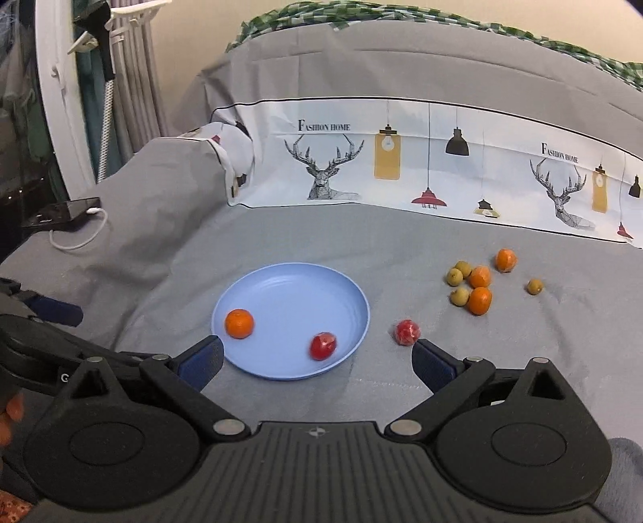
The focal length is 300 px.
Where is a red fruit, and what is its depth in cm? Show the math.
Position in the image: (322, 345)
Endpoints: (323, 332), (323, 360)
Size in pixels = 360 − 332 = 28 px
Actual size ≈ 3.2 cm
Distance from the camera = focal length × actual size / size in pixels = 300 × 3.2 / 28 = 34.3 cm
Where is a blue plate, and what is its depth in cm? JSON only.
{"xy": [297, 290], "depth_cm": 43.1}
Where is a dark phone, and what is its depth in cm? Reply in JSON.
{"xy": [64, 211], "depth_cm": 32.9}
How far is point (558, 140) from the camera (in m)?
0.525
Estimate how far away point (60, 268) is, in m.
0.274
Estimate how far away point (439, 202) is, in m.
0.632
